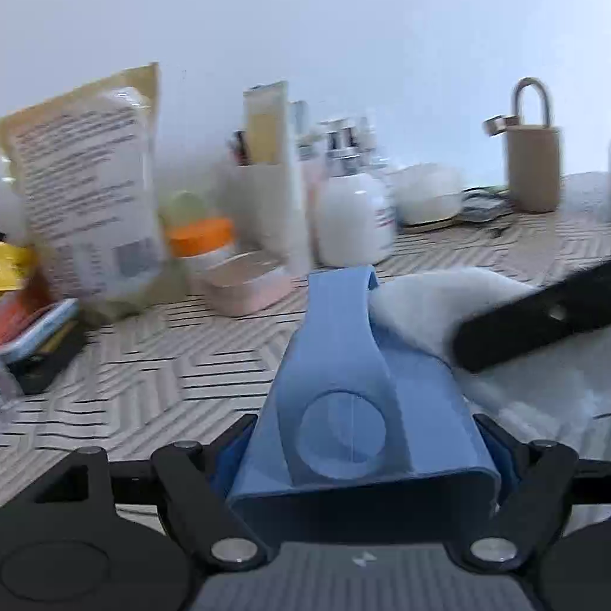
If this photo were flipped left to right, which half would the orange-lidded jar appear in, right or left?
Right.
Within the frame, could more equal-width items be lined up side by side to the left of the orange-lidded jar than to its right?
No.
